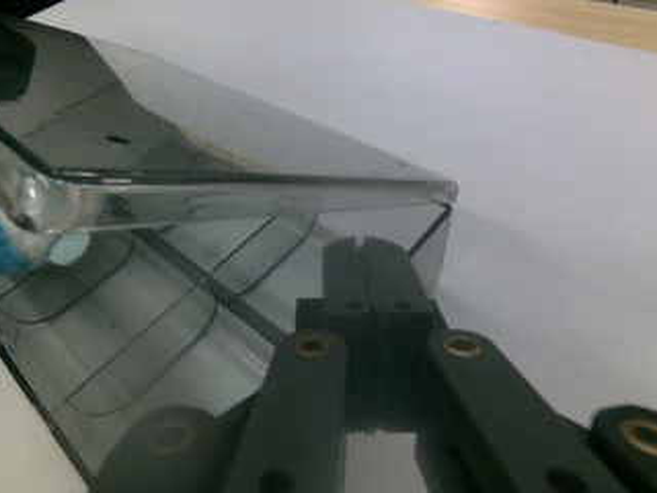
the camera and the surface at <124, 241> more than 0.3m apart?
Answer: No.
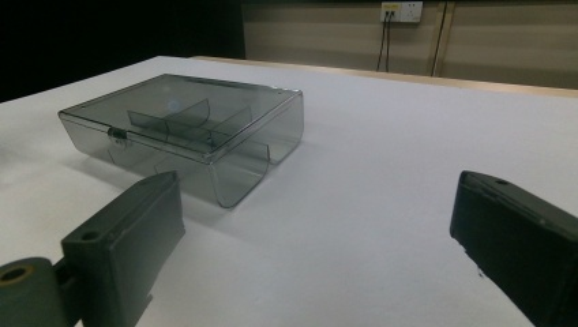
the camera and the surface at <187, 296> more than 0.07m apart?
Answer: Yes.
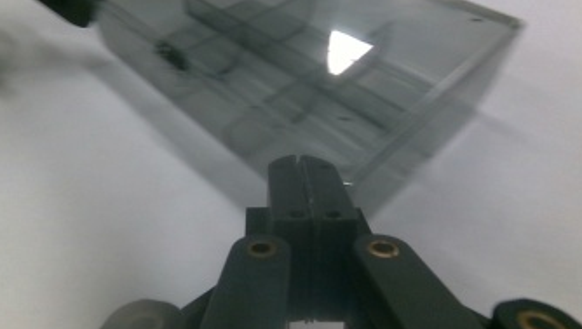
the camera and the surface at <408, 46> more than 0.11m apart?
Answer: Yes.
